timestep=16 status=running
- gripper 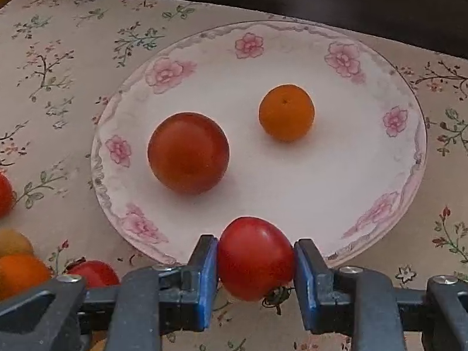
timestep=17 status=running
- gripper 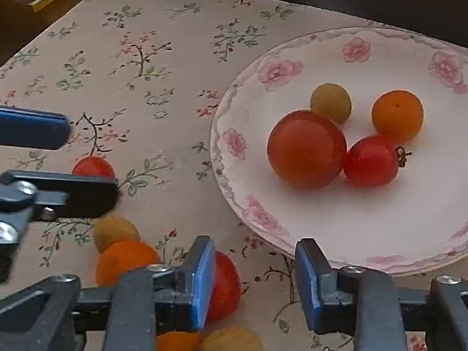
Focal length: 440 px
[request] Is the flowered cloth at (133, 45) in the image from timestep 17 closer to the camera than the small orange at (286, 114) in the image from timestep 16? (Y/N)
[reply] N.
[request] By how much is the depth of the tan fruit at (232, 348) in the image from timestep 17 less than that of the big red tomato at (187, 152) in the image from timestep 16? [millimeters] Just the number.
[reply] 37
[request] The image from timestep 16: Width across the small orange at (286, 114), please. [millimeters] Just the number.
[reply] 32
